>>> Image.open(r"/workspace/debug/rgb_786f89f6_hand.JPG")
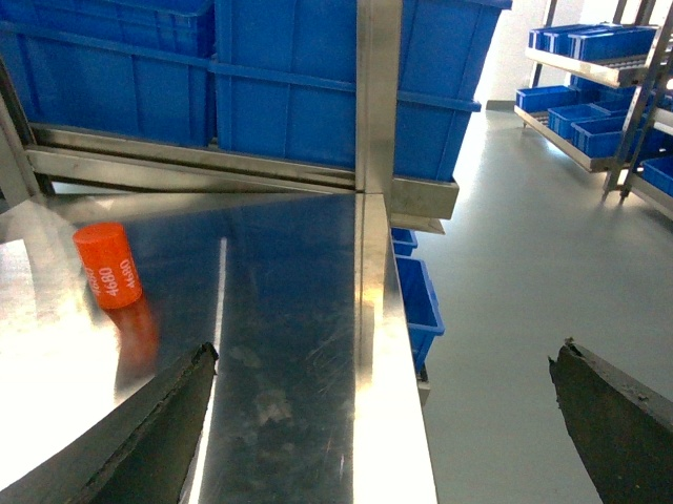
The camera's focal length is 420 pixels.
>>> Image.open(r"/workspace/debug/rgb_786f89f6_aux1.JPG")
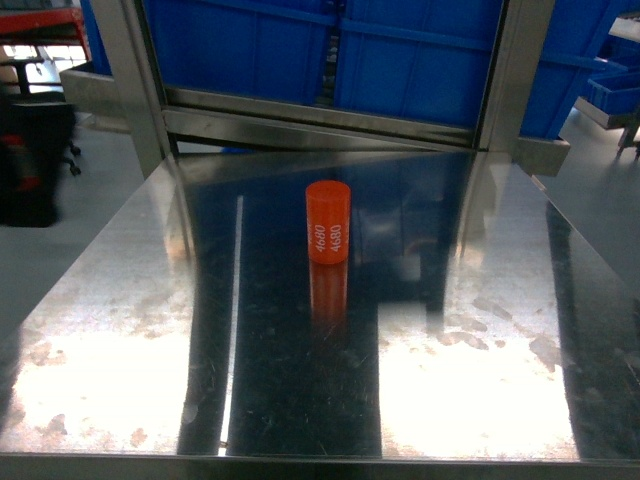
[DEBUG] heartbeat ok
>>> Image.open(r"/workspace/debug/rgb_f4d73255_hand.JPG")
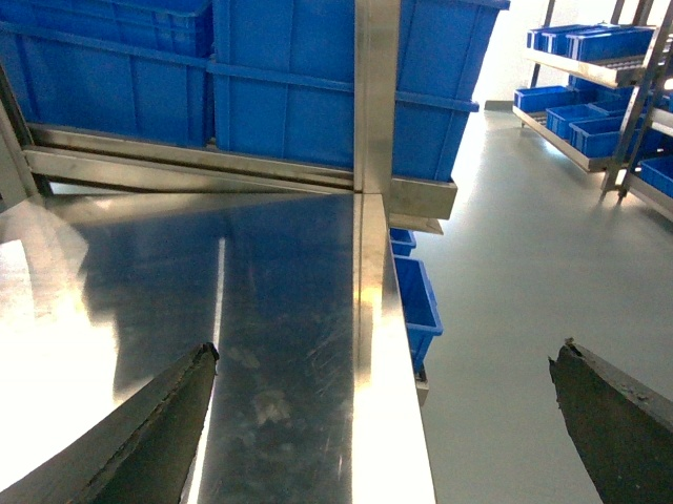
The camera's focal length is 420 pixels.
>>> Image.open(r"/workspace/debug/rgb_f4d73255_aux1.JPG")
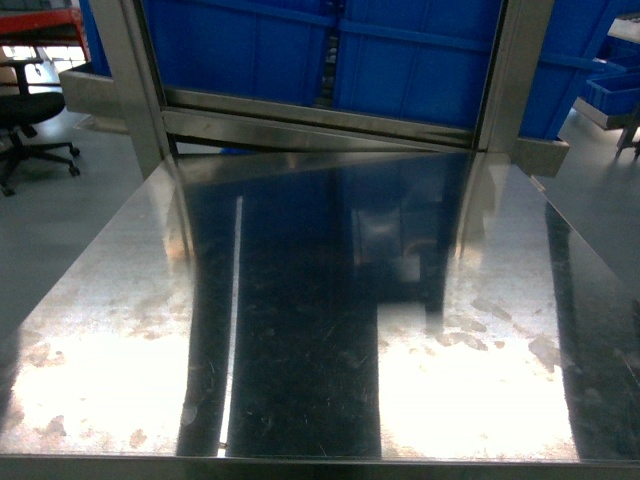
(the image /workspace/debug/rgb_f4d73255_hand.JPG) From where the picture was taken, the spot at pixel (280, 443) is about 317 millimeters away.
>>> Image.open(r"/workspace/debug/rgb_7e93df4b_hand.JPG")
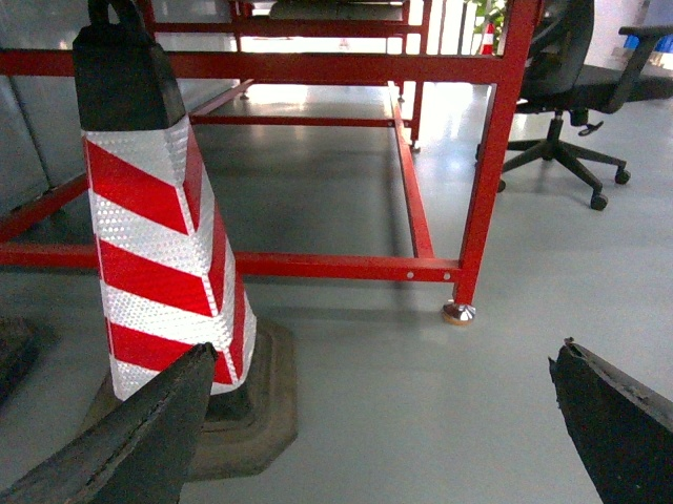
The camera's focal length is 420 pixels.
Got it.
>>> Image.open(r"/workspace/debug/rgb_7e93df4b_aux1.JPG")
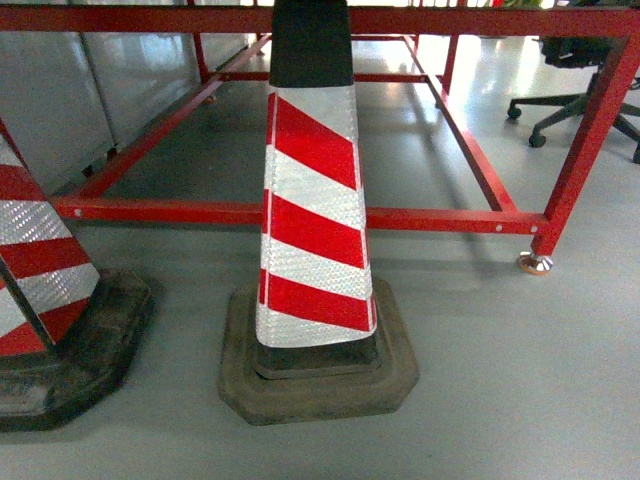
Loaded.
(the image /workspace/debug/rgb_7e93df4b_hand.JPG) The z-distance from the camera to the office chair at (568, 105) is 1464 millimeters.
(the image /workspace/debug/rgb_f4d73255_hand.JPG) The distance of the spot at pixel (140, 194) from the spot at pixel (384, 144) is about 433 millimeters.
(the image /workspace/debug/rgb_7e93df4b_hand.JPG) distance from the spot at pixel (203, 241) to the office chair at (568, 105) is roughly 1410 millimeters
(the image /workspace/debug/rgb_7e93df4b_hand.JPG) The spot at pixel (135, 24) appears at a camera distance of 483 millimeters.
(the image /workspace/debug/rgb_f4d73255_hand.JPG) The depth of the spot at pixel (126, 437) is 72 millimeters.
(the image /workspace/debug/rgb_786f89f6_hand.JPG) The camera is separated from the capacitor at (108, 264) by 430 millimeters.
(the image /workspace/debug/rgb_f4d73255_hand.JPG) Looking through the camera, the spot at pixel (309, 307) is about 463 millimeters away.
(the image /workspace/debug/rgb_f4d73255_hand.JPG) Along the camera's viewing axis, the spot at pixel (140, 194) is 742 millimeters out.
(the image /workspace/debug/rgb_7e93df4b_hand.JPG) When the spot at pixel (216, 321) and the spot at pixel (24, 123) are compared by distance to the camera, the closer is the spot at pixel (216, 321).
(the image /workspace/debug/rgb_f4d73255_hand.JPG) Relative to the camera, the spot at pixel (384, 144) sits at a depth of 693 millimeters.
